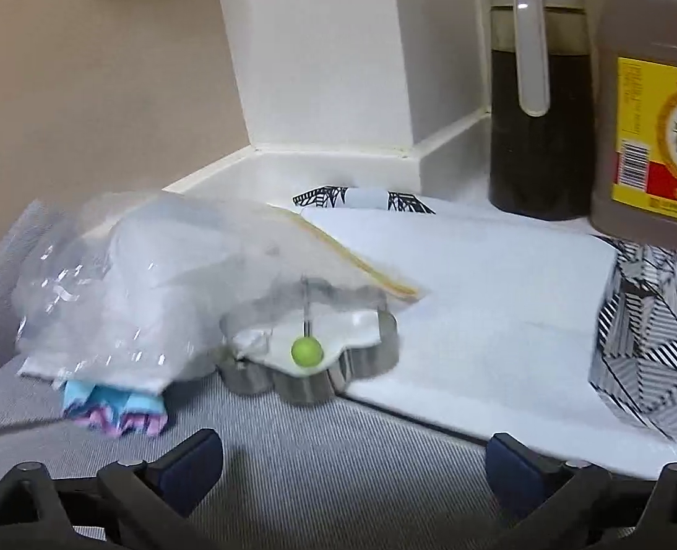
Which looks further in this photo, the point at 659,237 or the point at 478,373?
the point at 659,237

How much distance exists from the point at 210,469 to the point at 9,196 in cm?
22.0

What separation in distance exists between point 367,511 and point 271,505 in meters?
0.033

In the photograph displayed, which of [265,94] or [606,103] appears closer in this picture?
[606,103]

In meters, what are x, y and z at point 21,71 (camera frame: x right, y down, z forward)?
(-0.188, -0.128, 0.209)

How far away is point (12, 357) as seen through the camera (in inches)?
8.40

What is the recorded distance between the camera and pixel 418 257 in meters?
0.254

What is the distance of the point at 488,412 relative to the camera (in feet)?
0.536

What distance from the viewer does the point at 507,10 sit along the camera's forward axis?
25.7cm

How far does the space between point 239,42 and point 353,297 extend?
245 millimetres

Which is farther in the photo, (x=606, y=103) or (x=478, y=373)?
(x=606, y=103)

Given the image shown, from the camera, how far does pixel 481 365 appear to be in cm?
18.4

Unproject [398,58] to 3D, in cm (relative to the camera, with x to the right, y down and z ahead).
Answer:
(3.6, -13.8, 27.0)

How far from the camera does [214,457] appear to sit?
0.114 m

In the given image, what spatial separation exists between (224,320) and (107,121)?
182 millimetres

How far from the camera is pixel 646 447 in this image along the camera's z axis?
0.428ft

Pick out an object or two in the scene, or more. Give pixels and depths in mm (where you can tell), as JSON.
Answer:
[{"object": "grey mat", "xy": [360, 497], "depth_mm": 141}, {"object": "clear plastic bag", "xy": [143, 281]}, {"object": "metal cutter", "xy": [310, 349], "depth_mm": 180}]

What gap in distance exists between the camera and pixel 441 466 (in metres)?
0.147
